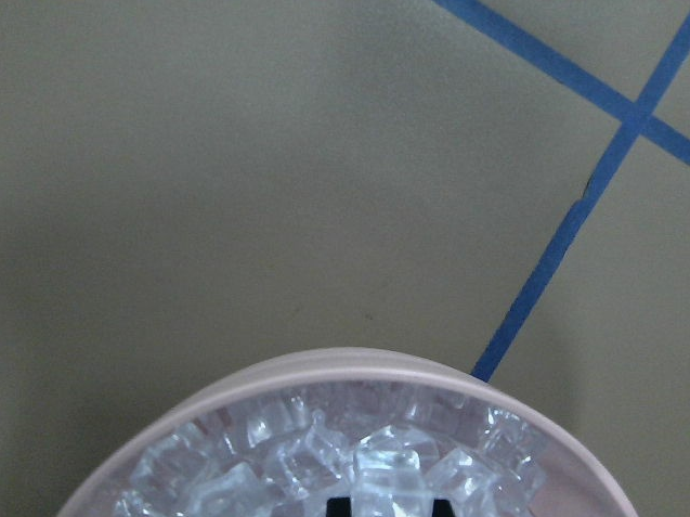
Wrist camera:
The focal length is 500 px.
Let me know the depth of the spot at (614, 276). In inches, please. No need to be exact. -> 9
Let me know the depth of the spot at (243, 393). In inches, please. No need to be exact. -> 5
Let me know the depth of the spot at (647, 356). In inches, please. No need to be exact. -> 10
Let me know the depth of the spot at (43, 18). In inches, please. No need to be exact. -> 8
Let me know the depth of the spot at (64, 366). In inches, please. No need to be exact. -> 9
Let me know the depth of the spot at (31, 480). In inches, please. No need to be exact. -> 9
